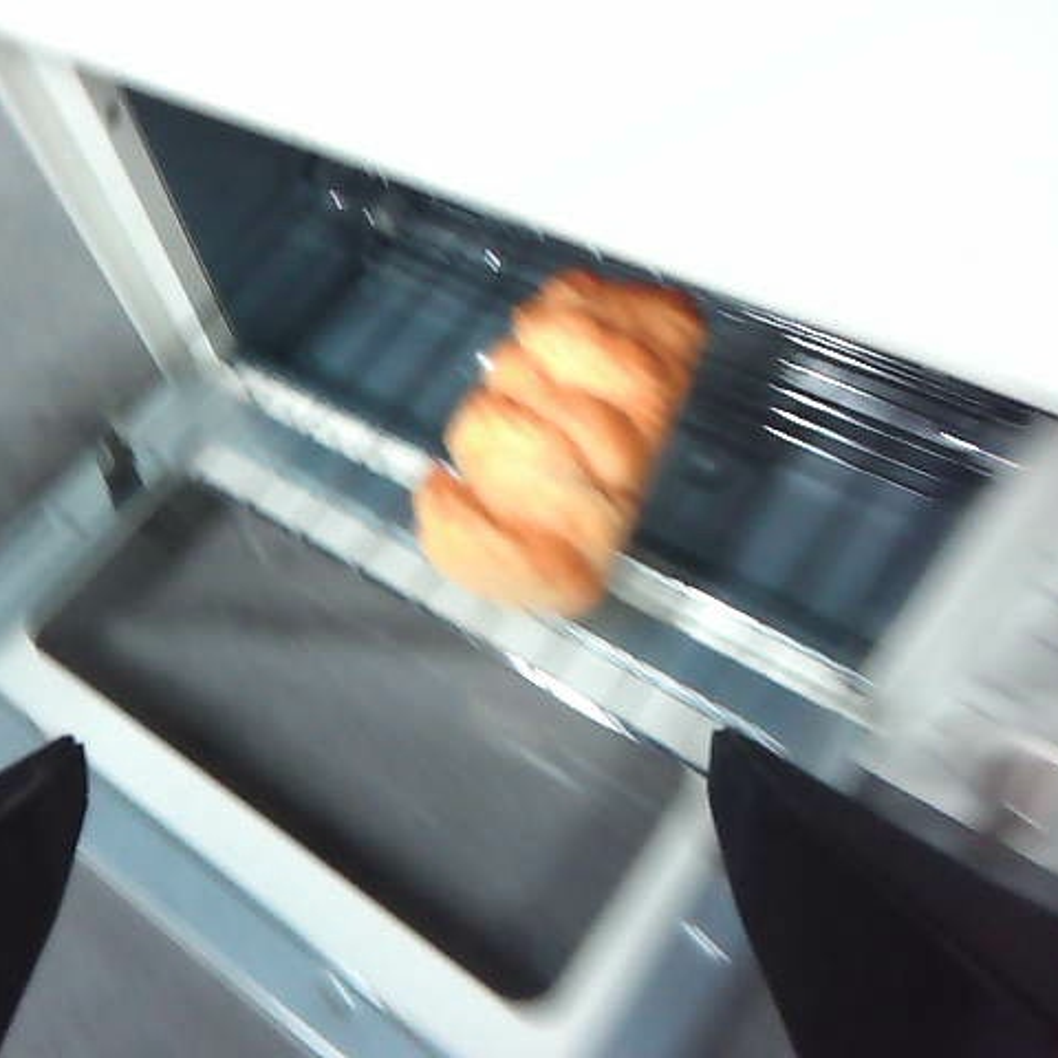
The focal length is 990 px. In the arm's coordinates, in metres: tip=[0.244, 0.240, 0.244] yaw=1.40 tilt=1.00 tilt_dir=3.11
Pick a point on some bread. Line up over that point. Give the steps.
Bread: pixel (576, 433)
Where the gripper would land: (549, 1036)
Offset right in the picture ≈ 0.028 m
Offset up in the picture ≈ 0.132 m
Picture right, in the arm's axes = (cos(yaw), sin(yaw)) = (cos(1.40), sin(1.40)) = (0.170, 0.985)
Picture up, in the arm's axes = (-sin(yaw), cos(yaw)) = (-0.985, 0.170)
Move = offset right · picture right + offset up · picture up = 0.028 · (0.170, 0.985) + 0.132 · (-0.985, 0.170) = (-0.125, 0.050) m
Goal = tip + move = (0.244, 0.240) + (-0.125, 0.050) = (0.119, 0.290) m
Distance to move = √((-0.125)² + 0.050²) = 0.135 m
Already lined up (within 0.02 m)? 0.135 ≥ 0.02, so no
